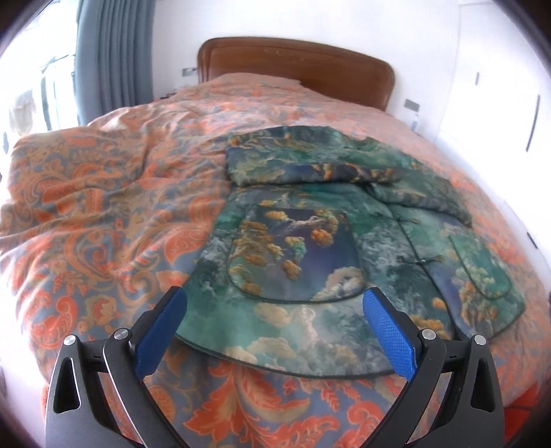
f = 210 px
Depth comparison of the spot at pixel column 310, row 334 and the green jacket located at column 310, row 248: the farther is the green jacket located at column 310, row 248.
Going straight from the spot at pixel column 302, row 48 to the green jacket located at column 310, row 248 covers 1837 mm.
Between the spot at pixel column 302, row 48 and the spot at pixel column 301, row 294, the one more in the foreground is the spot at pixel column 301, row 294.
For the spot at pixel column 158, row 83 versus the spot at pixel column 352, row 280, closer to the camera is the spot at pixel column 352, row 280.
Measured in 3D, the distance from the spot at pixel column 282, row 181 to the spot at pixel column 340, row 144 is 245 mm.
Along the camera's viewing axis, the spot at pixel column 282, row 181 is 325 mm out.
